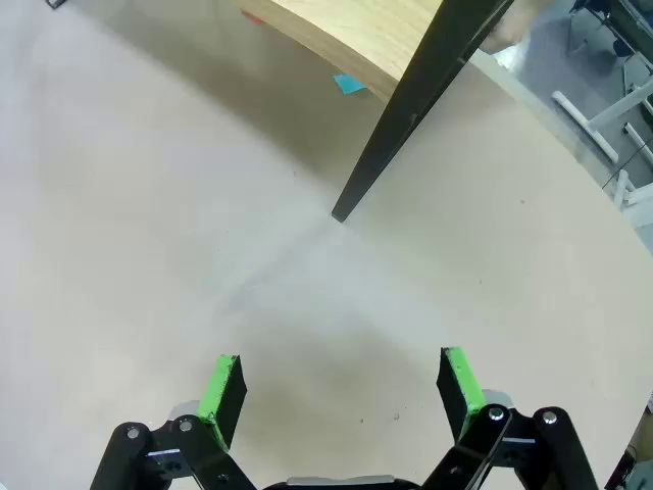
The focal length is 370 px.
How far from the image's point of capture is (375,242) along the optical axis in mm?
265

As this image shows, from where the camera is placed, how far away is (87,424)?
0.713 ft

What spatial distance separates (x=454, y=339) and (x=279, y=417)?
0.462ft

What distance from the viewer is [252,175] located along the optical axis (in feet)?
0.857

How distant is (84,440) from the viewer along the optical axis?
0.214 m

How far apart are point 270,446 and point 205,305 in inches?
4.34

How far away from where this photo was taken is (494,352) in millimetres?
264

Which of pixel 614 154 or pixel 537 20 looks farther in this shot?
pixel 537 20

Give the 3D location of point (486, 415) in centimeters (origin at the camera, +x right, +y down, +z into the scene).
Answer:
(4.5, 4.5, 8.9)

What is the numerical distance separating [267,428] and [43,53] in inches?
16.35

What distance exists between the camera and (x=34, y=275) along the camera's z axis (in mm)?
228

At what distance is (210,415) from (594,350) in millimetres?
344

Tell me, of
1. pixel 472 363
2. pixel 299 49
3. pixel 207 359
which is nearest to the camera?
pixel 207 359

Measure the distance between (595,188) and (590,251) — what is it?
0.072 meters

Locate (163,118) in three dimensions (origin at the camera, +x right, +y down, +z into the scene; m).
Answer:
(-0.130, -0.109, 0.259)

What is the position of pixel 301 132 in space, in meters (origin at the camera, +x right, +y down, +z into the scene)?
(-0.019, -0.095, 0.272)

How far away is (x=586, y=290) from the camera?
0.284 meters

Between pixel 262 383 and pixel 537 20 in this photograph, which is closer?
pixel 262 383

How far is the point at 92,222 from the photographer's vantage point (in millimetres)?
241

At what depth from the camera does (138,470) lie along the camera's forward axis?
0.075m

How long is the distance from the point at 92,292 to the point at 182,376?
9.3cm

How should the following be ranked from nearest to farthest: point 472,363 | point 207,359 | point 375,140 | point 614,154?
point 375,140, point 207,359, point 472,363, point 614,154

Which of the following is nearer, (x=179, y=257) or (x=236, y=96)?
(x=179, y=257)
